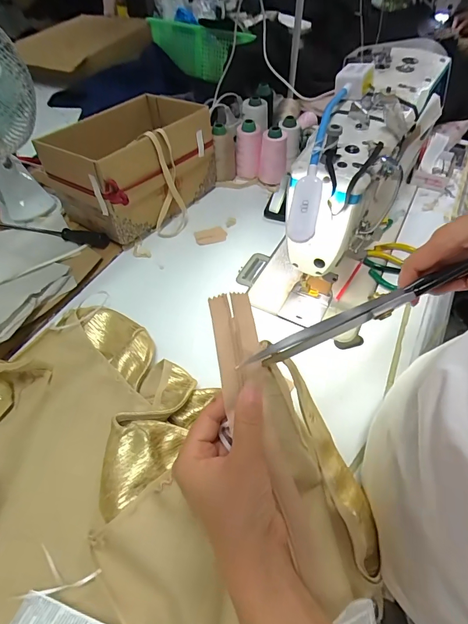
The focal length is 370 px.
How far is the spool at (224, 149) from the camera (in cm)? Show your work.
Opposite edges: (221, 124), (226, 181)
True size ≈ 11.5 cm
Size in the image = √((226 − 221)² + (181 − 124)²) = 57 px
Distance from the camera = focal length × true size / size in the image = 370 × 11.5 / 57 = 74.6 cm
